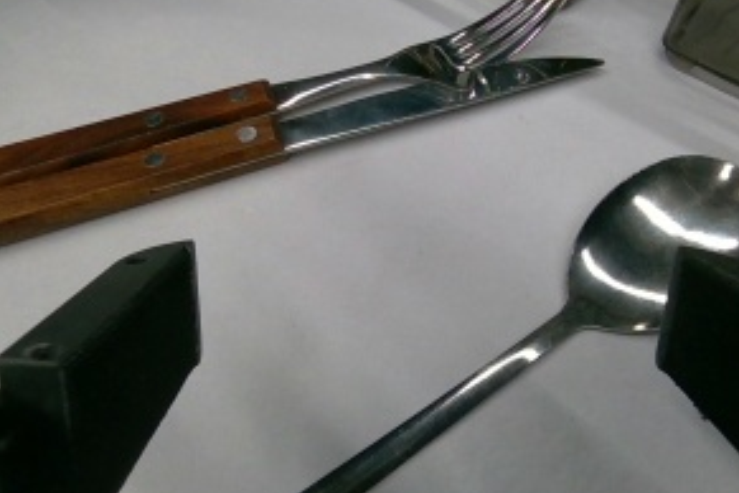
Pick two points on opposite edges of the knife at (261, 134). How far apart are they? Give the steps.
True size ≈ 1.4 cm
Edges: (257, 118), (270, 164)
Size in pixels = √((270 − 257)² + (164 − 118)²) = 48 px
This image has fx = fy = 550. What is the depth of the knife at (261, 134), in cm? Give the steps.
Depth = focal length × true size / size in pixels = 550 × 1.4 / 48 = 16.0 cm
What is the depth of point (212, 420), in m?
0.12
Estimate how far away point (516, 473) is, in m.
0.11
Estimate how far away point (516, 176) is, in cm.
15.7
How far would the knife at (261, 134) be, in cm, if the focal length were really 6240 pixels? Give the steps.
Depth = focal length × true size / size in pixels = 6240 × 1.4 / 48 = 182.0 cm
